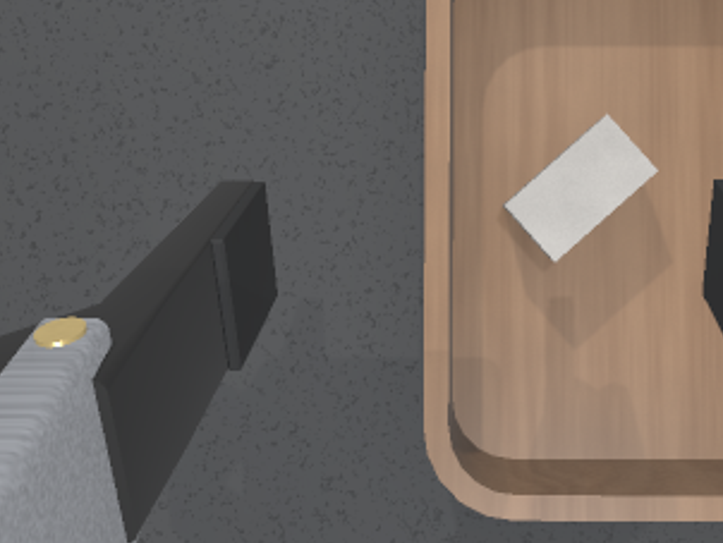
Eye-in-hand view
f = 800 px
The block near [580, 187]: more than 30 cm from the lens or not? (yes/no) no
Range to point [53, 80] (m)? Around 0.302 m.
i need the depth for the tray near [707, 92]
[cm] The tray near [707, 92] sits about 26.4 cm away.
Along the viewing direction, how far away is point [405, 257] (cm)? 28.8 cm or so.
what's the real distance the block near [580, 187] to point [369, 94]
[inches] 3.4 in or so.
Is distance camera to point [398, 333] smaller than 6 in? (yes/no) no
